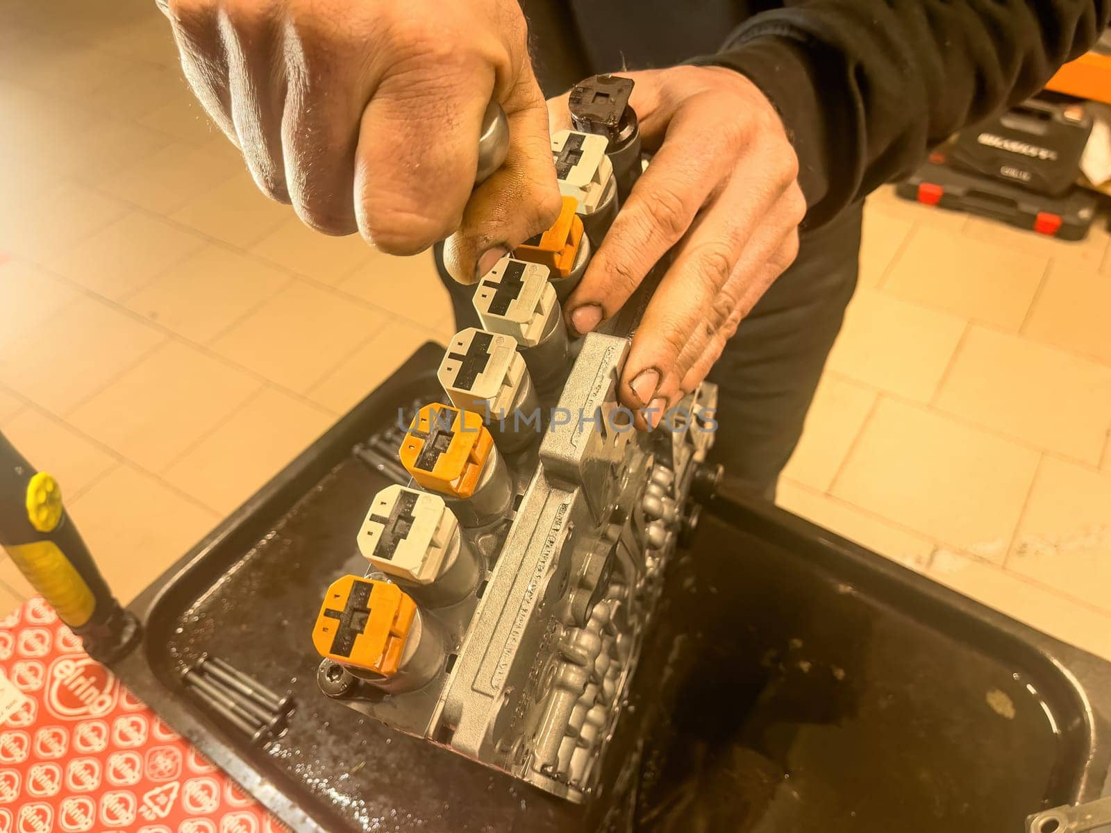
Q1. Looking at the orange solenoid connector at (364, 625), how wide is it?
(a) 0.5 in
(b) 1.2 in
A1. (b) 1.2 in

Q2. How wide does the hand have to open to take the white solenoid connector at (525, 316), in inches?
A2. 1.0 in

